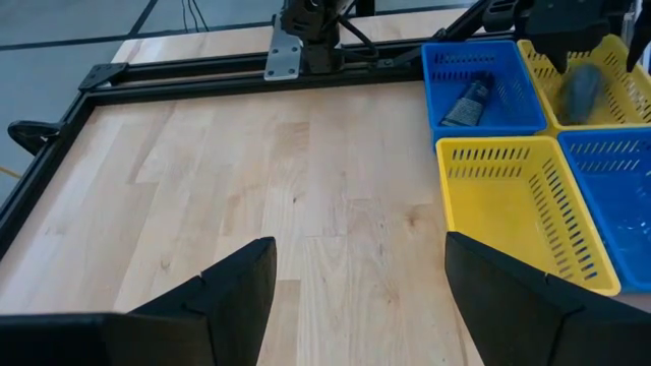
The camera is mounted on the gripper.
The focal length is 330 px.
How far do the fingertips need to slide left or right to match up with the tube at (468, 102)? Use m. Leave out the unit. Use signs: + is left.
-0.161
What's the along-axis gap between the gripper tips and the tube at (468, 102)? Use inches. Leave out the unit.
12.5
